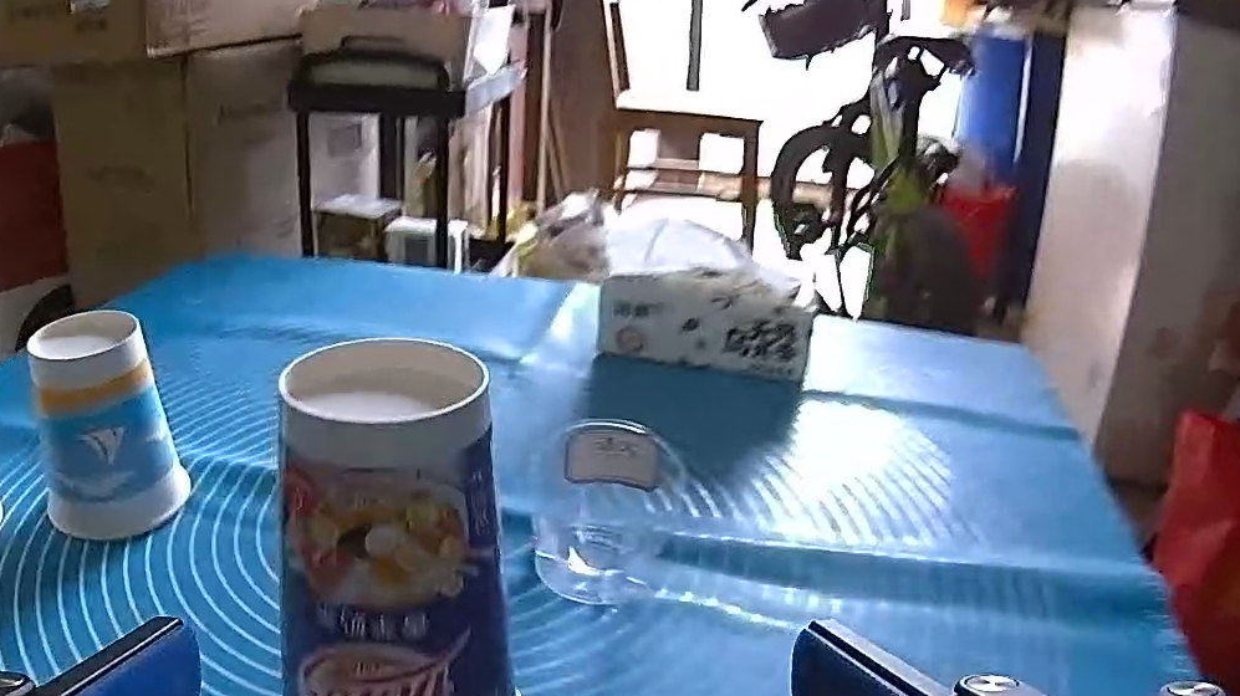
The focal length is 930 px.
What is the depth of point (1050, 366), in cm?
155.8
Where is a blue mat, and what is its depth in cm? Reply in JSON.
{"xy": [823, 536], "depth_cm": 38.3}
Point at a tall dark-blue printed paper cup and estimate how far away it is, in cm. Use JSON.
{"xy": [393, 573], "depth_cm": 22.4}
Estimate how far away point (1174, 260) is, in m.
1.111
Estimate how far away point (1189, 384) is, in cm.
115.2
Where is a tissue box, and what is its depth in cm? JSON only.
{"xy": [702, 323], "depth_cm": 53.1}
